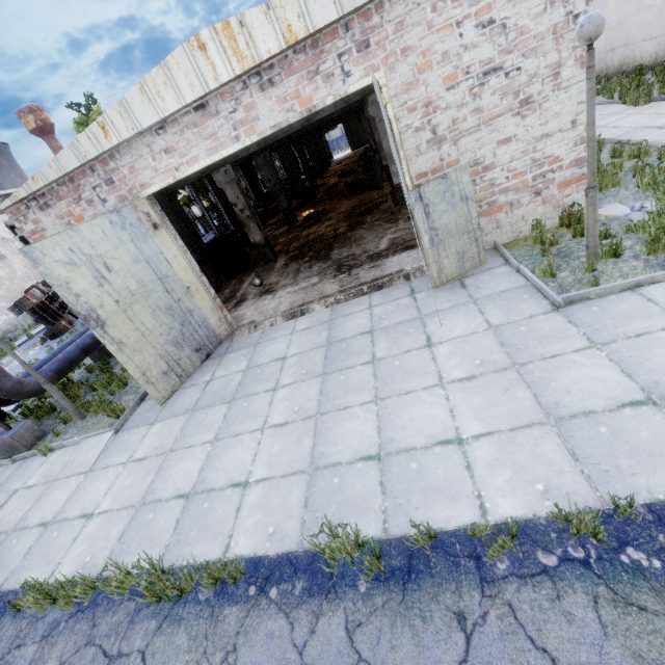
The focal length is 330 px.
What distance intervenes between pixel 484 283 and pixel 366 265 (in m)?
3.75

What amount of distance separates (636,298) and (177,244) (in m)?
8.94

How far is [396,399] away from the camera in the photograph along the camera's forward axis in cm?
496

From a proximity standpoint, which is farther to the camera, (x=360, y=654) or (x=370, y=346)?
(x=370, y=346)

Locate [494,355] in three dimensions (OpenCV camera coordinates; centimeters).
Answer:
(239, 35, 491)

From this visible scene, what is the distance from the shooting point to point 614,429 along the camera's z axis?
3420mm

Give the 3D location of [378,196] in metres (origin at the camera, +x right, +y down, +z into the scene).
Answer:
(2.29, -6.72, 16.48)

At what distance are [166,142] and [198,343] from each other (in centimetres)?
448

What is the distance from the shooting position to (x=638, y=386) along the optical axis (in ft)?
12.1

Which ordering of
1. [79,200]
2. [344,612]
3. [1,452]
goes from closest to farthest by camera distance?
[344,612], [79,200], [1,452]

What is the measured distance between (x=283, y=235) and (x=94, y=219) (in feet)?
39.2

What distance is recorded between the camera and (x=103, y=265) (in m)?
6.67

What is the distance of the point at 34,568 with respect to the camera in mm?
5023

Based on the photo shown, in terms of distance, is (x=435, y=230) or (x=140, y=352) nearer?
(x=435, y=230)

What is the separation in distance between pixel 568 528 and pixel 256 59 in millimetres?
8021

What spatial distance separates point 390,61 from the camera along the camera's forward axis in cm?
603

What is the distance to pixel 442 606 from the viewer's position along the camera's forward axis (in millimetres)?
2809

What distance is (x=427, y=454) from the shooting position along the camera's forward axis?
4020 millimetres

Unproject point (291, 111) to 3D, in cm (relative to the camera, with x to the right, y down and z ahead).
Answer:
(-81, -434, 654)

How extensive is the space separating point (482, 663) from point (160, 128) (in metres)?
9.20

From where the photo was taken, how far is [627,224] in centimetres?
632

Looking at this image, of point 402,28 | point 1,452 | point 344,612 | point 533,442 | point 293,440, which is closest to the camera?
point 344,612

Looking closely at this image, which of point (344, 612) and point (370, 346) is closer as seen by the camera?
point (344, 612)
